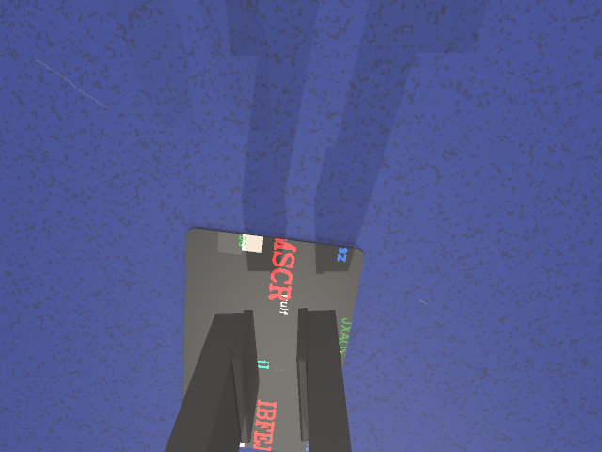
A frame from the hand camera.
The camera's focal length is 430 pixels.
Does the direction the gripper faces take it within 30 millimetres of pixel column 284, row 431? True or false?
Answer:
False
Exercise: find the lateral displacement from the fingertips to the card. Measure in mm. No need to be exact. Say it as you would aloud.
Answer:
Left by three millimetres
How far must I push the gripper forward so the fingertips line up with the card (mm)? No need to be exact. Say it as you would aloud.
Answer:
Twenty-six millimetres
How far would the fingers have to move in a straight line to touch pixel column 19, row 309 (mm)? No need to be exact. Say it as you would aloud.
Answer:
Ninety-four millimetres
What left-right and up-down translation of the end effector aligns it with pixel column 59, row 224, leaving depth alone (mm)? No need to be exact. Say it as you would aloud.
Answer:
Left by sixty-eight millimetres and up by twenty-three millimetres
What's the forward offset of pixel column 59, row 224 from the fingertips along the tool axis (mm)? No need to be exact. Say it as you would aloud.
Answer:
Twenty-nine millimetres
